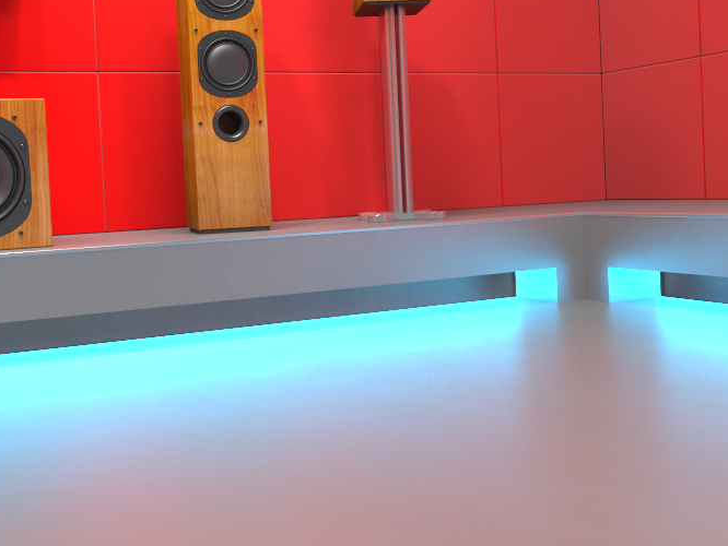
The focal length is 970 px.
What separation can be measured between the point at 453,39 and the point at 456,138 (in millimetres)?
359

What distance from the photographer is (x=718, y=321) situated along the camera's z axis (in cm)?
237

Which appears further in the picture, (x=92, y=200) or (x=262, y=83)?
(x=92, y=200)

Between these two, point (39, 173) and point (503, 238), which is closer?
point (39, 173)

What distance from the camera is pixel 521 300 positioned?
2886 mm

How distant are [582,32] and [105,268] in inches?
92.7

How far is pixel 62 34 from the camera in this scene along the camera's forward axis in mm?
2872

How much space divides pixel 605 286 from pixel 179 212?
1325 millimetres

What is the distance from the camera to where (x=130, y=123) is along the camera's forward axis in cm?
299

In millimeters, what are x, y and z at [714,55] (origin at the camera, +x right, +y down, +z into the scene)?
(1201, -751, 3373)

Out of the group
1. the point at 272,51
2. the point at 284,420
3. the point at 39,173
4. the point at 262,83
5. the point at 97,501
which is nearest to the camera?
the point at 97,501

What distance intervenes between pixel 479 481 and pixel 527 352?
88cm

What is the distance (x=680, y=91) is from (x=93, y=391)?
252cm

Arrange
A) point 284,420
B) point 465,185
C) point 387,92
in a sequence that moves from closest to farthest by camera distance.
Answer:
point 284,420 → point 387,92 → point 465,185

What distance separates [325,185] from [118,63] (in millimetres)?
810

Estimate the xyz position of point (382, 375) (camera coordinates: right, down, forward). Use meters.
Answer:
(0.03, 0.20, 1.89)

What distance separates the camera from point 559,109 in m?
3.77

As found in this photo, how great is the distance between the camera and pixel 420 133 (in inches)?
137

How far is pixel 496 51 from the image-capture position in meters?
3.62

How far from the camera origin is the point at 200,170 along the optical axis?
8.46ft

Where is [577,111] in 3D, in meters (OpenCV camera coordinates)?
(0.83, -0.63, 3.82)

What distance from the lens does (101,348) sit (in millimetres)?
2314
